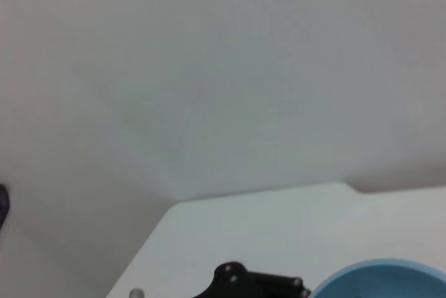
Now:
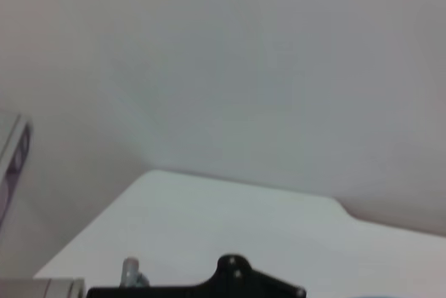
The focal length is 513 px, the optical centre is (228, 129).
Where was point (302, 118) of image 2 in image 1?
[292, 108]
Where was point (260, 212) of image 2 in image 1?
[280, 210]
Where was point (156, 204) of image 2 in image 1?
[185, 230]
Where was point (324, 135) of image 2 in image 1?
[316, 119]
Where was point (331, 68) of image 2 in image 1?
[302, 53]
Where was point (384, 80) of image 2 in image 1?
[350, 50]
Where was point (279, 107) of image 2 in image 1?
[268, 104]
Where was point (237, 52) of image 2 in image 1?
[217, 62]
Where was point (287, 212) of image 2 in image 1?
[305, 203]
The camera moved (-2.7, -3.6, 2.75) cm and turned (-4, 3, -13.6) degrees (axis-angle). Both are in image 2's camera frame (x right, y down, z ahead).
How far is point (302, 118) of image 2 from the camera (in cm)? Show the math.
In image 1: (292, 108)
Lens distortion: small
Without the rotation = (292, 108) rotated by (4, -3, 13.6) degrees = (273, 85)
Shift in y = 85 - 118 = -33 px
Pixels from centre = 85 - 129 = -44 px
Depth = (focal length · move down - pixels from centre · move ahead) / shift = (513 · (-3.6) - (-44) · 2.75) / (-33) = (-1846.8 - (-121)) / (-33) = -1725.8 / (-33) = 52.3 cm
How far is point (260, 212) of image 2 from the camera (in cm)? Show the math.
In image 1: (280, 210)
Lens distortion: small
Without the rotation = (280, 210) rotated by (4, -3, 13.6) degrees = (237, 180)
Shift in y = 180 - 212 = -32 px
Pixels from centre = 180 - 129 = 51 px
Depth = (focal length · move down - pixels from centre · move ahead) / shift = (513 · (-3.6) - 51 · 2.75) / (-32) = (-1846.8 - 140.25) / (-32) = -1987.05 / (-32) = 62.1 cm
